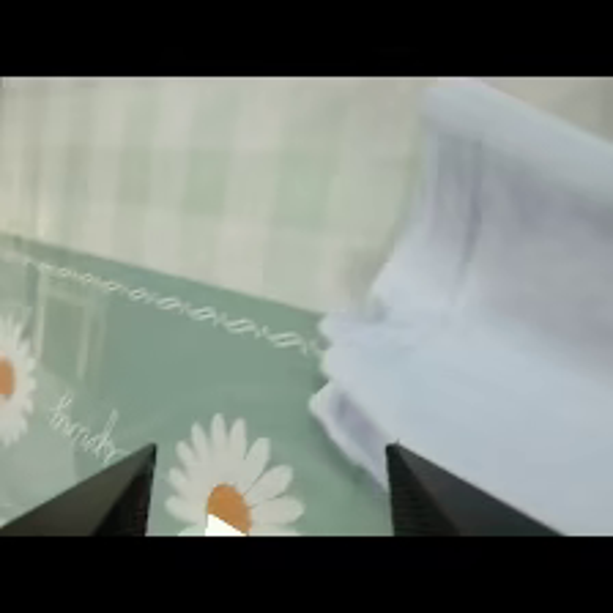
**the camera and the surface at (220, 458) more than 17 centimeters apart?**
Yes

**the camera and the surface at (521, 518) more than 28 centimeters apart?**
No

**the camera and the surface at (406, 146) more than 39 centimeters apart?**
No

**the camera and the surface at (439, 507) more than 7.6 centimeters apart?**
Yes

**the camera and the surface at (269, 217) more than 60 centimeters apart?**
No

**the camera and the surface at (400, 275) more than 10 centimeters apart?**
Yes

